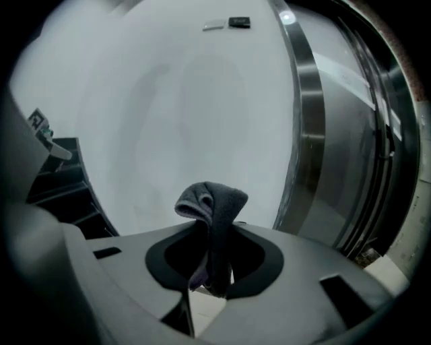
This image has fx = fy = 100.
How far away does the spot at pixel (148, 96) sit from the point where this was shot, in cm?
30.0

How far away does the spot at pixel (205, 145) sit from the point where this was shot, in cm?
27.1

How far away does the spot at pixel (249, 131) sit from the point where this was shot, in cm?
24.0

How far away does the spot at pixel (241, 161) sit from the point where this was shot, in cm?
25.5

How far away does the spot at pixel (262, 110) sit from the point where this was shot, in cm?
22.5

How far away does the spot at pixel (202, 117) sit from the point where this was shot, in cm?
26.3

